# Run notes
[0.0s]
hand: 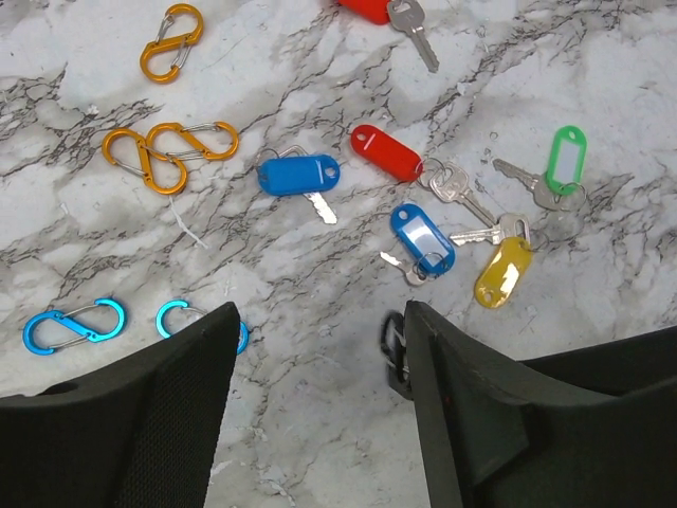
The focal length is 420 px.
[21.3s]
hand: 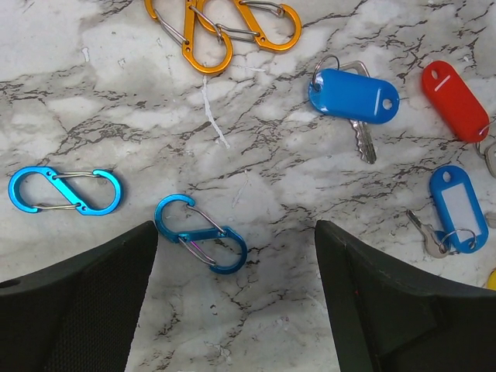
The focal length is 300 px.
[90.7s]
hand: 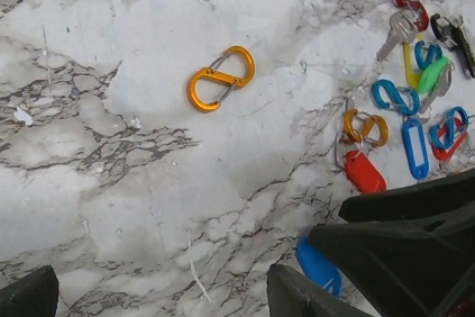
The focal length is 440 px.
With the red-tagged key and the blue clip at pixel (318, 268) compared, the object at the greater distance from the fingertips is the red-tagged key.
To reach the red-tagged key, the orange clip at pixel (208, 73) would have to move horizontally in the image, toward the right.
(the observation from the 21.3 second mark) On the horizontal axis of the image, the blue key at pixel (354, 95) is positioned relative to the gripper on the right.
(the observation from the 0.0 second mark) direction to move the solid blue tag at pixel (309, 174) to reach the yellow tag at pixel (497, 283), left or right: right
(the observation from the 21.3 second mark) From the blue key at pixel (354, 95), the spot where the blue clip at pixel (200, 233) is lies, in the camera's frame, 7.7 cm to the left, 6.9 cm down and 0.2 cm forward.
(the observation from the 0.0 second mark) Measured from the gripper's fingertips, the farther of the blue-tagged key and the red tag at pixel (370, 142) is the red tag.
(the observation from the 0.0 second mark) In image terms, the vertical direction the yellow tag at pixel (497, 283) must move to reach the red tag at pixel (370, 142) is up.
